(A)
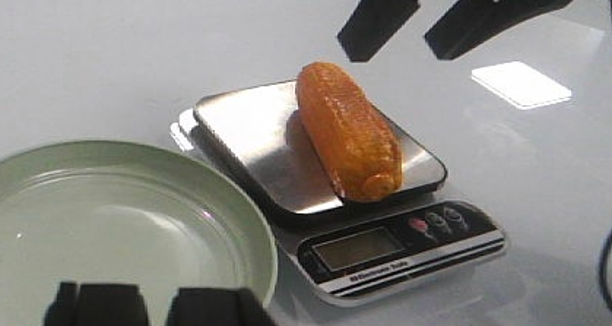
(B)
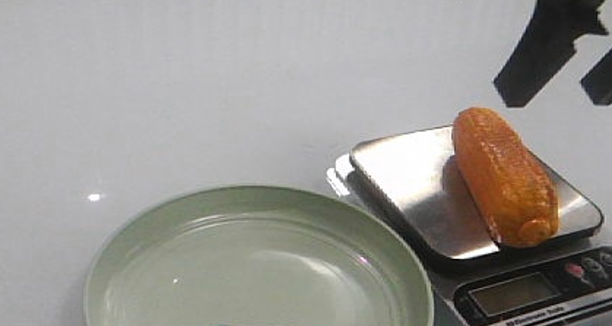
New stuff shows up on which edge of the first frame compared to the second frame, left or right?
right
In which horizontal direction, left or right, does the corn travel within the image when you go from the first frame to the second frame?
right
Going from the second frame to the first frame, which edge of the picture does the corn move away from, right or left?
right
